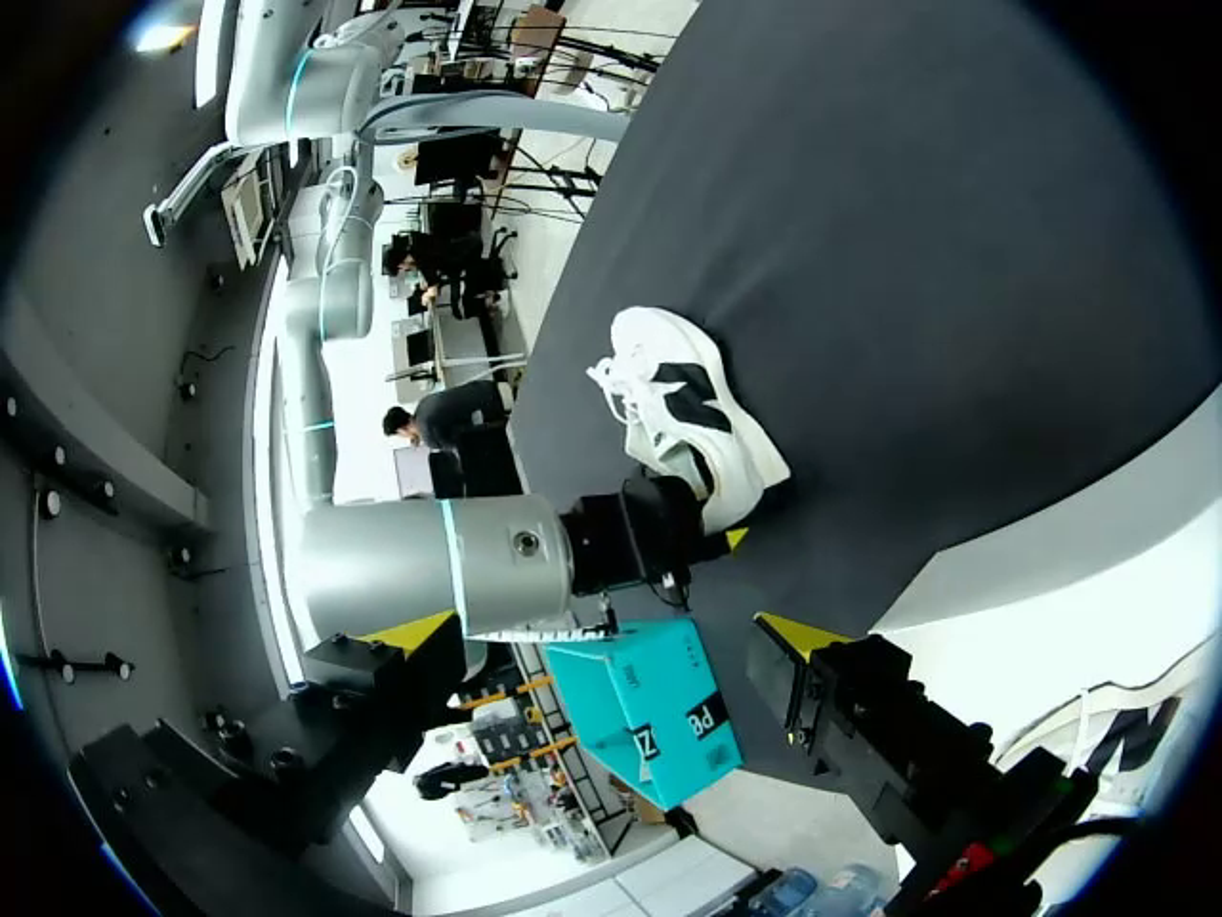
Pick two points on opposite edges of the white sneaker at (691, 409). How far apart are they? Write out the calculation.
Physical size ≈ 13.1 cm
Edges: (625, 449), (728, 387)
Size in pixels = √((728 - 625)² + (449 - 387)²) = 120 px
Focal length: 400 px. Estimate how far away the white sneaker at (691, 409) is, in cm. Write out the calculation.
Distance = focal length · physical size / size in pixels = 400 · 13.1 / 120 = 43.7 cm
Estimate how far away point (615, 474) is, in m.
0.71
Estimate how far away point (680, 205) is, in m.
0.42
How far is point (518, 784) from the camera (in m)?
2.51
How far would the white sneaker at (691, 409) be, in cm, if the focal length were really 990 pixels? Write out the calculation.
Distance = focal length · physical size / size in pixels = 990 · 13.1 / 120 = 108.1 cm
